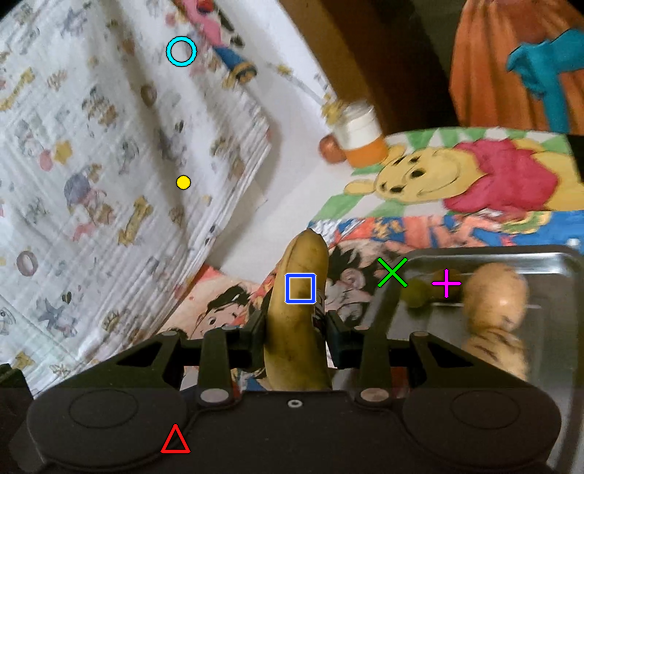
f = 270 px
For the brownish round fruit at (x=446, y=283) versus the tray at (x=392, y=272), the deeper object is the tray.
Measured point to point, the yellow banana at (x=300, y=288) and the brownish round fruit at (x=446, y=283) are 0.139m apart.
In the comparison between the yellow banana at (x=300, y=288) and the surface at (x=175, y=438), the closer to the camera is the surface at (x=175, y=438).
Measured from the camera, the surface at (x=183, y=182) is 0.377m away.
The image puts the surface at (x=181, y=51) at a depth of 0.316m.
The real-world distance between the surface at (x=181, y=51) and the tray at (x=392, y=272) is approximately 0.435m.
